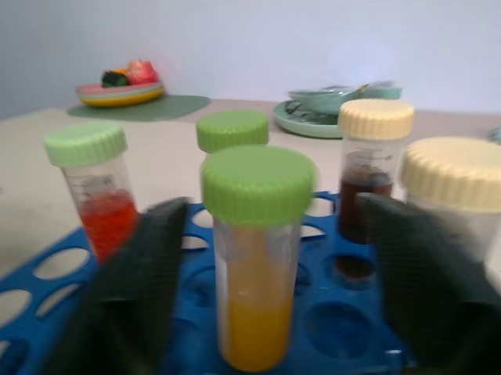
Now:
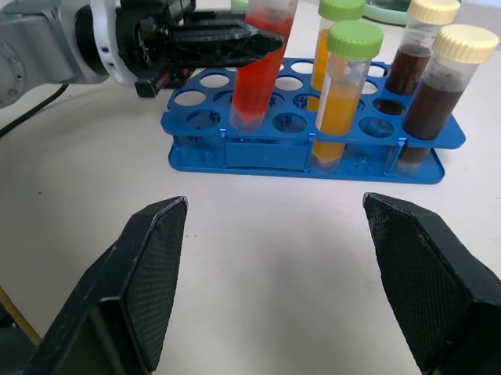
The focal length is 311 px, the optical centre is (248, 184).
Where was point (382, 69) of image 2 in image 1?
[327, 202]
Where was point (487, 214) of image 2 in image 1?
out of view
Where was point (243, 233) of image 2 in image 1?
out of view
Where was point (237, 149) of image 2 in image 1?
out of view
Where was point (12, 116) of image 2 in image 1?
out of view
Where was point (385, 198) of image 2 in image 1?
on the gripper
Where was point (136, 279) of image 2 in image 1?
on the gripper
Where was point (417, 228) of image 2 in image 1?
on the gripper
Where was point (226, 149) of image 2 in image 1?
out of view
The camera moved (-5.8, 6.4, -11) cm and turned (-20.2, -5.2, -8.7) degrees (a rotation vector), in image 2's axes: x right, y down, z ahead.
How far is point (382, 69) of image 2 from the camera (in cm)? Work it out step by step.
Same point in image 1: (327, 202)
Lens distortion: small
With the camera's turn undone = (327, 202) rotated by (20.2, 5.2, 8.7) degrees = (366, 104)
Shift in y = 104 − 69 = 35 px
Pixels from centre = 104 − 184 = -80 px
Depth = (focal length × move down − pixels from centre × move ahead) / shift = (311 × 6.4 − (-80) × (-11)) / 35 = (1990.4 − 880) / 35 = 1110.4 / 35 = 31.7 cm
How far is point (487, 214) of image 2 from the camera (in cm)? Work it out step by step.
Same point in image 1: out of view, so can't triangulate
Depth by eye ≈ 24.0 cm
